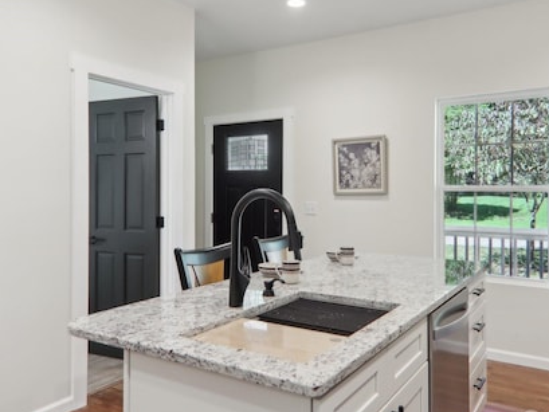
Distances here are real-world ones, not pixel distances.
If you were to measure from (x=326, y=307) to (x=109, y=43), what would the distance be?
2.27 metres

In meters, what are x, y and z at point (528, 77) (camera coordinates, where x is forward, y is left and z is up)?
(3.49, -1.91, 0.97)

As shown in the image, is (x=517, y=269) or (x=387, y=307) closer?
(x=387, y=307)

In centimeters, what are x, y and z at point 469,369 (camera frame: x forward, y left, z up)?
(225, -91, -76)

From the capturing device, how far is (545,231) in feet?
11.7

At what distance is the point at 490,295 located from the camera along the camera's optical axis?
12.2ft

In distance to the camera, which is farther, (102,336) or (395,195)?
(395,195)

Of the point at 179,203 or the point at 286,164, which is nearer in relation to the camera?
the point at 179,203

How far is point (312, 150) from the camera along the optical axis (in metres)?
4.59

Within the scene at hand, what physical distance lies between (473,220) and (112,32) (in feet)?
10.0

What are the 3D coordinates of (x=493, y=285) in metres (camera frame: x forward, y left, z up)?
(3.71, -1.70, -0.61)

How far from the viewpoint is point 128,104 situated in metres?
3.73

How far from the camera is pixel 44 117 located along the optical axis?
8.97 feet

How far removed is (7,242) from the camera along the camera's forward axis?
260 cm

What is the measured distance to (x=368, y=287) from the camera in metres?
2.04

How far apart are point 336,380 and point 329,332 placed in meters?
0.47

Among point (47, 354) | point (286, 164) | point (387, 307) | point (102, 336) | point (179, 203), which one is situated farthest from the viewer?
point (286, 164)

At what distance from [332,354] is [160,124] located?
273 centimetres

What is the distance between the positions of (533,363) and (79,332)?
3309 millimetres

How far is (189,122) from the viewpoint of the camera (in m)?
3.66

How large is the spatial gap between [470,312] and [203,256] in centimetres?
133

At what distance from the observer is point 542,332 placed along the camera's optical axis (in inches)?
138

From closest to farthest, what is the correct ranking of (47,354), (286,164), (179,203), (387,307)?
(387,307) → (47,354) → (179,203) → (286,164)
